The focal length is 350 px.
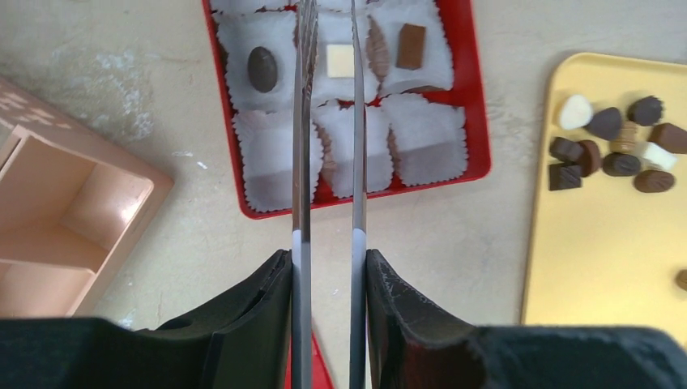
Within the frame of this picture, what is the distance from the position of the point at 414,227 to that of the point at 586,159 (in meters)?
0.18

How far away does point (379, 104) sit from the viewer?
312 mm

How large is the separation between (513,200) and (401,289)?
0.960 ft

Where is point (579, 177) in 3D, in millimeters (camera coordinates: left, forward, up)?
(-224, 334, 19)

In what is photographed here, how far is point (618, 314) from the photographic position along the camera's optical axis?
0.37 meters

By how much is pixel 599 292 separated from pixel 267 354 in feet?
1.33

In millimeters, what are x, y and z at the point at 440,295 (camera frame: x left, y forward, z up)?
(-91, 346, -97)

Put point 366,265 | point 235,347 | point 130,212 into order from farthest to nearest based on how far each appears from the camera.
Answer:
point 130,212
point 366,265
point 235,347

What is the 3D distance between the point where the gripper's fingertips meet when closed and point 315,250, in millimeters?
180

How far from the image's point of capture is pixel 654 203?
366 mm

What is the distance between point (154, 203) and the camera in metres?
0.28

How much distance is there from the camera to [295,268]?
12.2 cm

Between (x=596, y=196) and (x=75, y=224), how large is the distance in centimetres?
49.3

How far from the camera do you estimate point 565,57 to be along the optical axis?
0.34m

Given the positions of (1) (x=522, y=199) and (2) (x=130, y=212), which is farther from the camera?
(1) (x=522, y=199)

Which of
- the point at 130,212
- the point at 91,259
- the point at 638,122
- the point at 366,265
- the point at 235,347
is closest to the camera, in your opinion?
the point at 235,347

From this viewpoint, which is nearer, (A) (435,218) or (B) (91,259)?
(B) (91,259)

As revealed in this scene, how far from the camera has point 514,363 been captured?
0.03 m

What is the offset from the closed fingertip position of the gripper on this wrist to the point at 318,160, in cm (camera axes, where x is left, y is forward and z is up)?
(1.8, 14.6, 5.6)

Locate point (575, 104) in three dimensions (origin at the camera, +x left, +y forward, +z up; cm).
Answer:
(-21.3, 32.4, 8.7)

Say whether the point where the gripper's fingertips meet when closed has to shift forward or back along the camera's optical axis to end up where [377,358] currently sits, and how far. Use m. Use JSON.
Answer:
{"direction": "back", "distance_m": 0.059}

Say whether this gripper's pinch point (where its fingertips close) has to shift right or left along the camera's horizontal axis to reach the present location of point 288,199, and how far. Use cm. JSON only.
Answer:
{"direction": "left", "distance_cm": 4.5}

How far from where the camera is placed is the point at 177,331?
0.204 ft

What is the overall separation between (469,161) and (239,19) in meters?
0.23

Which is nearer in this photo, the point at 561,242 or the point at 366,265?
the point at 366,265

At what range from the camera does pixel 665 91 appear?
355mm

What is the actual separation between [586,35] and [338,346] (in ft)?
1.29
